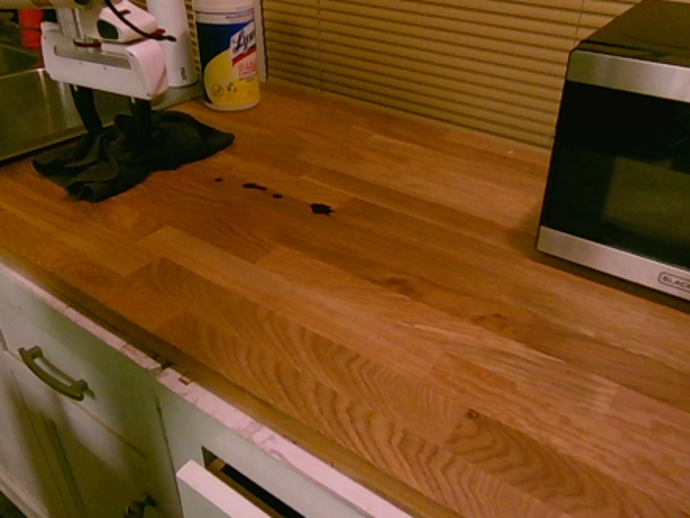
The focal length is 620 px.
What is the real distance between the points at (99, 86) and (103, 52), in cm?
5.6
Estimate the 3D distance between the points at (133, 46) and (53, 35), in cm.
14.6
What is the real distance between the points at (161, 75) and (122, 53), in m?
0.054
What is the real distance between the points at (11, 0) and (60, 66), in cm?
18.4
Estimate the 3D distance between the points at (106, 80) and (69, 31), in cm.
7.5
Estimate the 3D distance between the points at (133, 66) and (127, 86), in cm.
3.6
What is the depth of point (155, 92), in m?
0.816
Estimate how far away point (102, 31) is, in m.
0.777
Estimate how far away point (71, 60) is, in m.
0.851
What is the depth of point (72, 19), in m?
0.778
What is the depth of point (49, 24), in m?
0.858
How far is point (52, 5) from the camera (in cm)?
69.9
